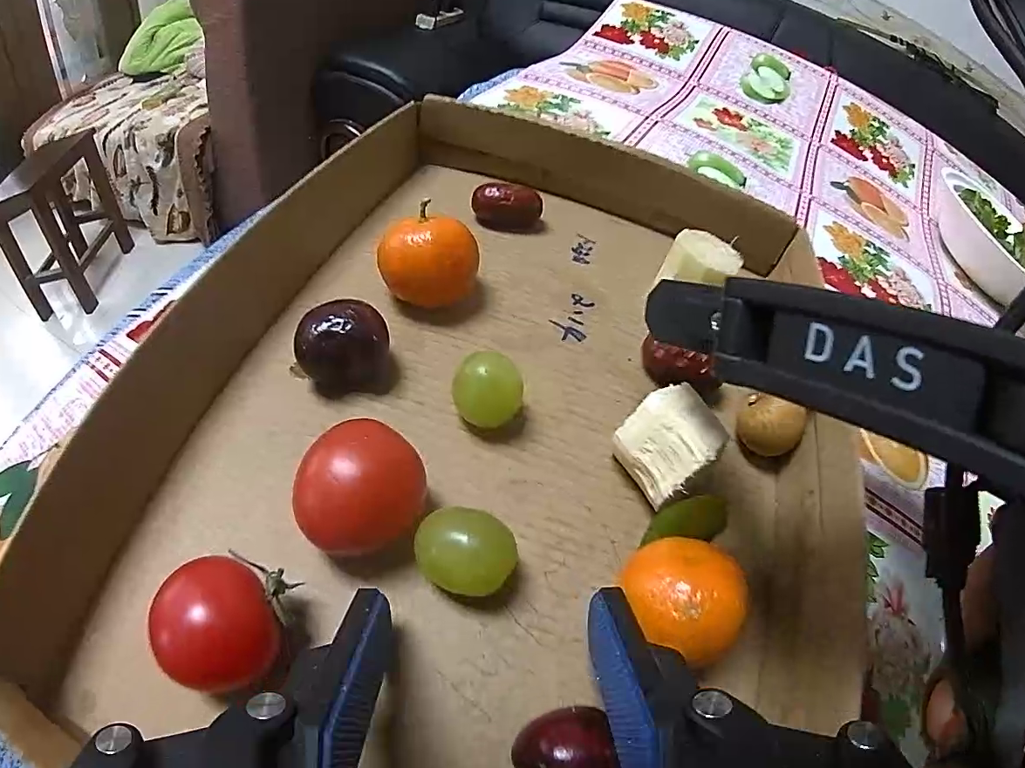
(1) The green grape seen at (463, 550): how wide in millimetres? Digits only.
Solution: 25
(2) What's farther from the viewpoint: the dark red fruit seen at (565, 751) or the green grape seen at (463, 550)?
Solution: green grape
